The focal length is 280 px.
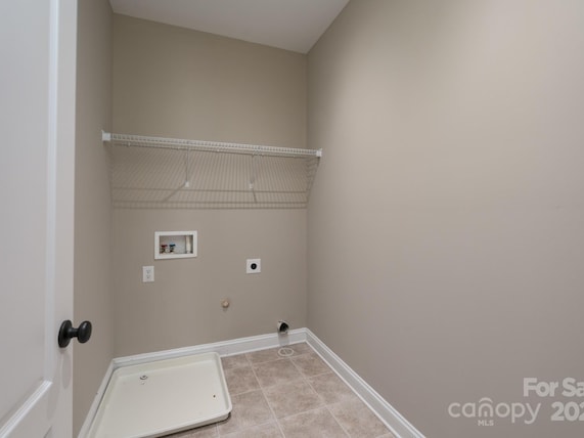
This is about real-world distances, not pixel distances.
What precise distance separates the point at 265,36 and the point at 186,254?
6.42ft

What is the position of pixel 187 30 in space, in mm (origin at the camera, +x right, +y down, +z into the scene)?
(-842, -1533, 2289)

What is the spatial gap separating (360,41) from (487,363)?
1947mm

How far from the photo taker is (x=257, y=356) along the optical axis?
2.39 metres

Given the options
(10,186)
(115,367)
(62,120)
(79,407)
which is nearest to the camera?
(10,186)

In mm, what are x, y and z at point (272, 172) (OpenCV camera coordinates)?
(-172, -424, 2535)

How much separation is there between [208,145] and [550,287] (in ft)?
7.27

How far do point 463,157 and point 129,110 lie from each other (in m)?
2.27

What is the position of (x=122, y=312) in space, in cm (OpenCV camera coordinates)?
(-129, 71, 216)

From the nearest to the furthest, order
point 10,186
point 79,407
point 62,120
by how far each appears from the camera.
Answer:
point 10,186, point 62,120, point 79,407

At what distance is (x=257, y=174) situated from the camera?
249 centimetres

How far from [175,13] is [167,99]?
2.04 feet

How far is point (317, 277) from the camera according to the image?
2456mm

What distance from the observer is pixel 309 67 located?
2601 mm

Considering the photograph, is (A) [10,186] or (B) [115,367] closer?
(A) [10,186]

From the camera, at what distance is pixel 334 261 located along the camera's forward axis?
2.17 metres

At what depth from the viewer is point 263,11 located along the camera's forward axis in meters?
2.08

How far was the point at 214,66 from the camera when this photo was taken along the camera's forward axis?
236cm

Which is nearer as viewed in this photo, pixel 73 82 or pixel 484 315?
pixel 73 82

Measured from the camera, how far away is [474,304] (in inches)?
44.3

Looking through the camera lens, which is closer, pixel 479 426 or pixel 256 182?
pixel 479 426

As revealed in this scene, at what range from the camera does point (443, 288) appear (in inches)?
49.6

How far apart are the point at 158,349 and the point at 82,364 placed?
819 millimetres
